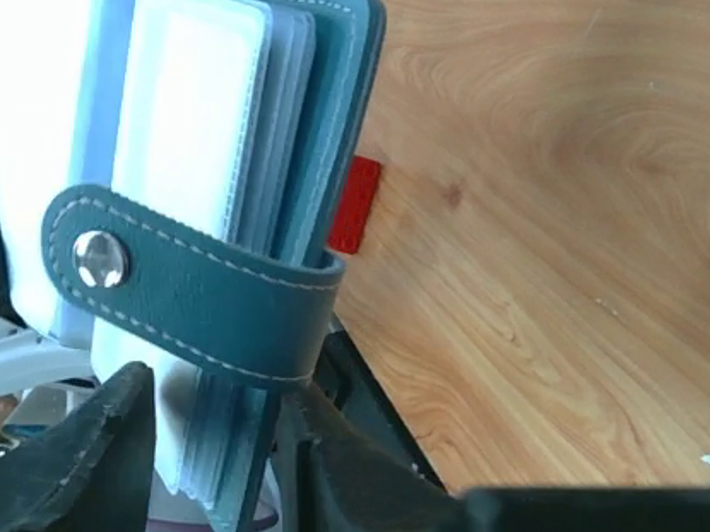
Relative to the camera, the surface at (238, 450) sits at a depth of 0.127 m.
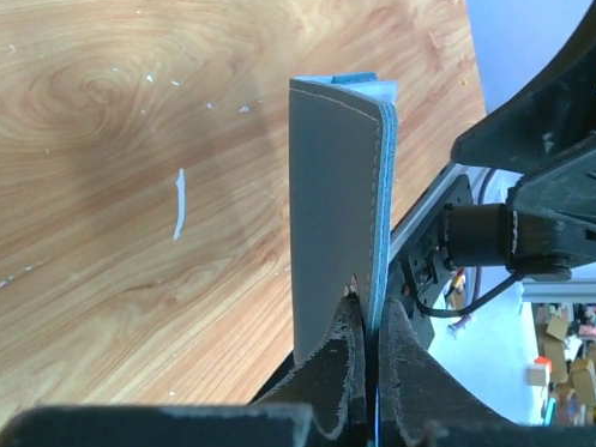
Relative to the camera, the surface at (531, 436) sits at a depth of 0.030 m.
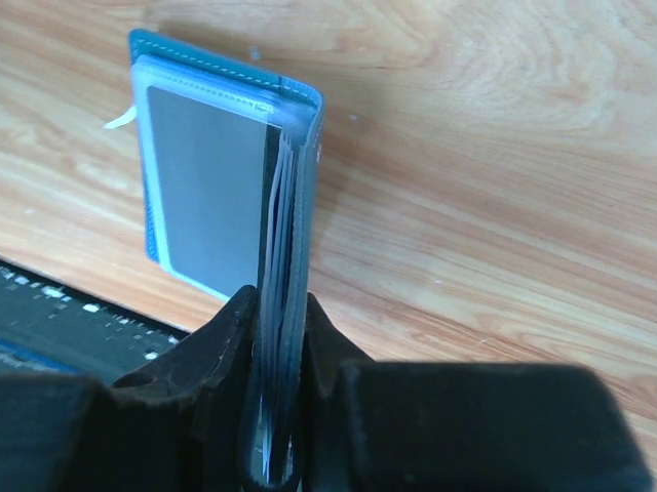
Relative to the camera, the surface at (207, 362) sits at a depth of 0.082 m.
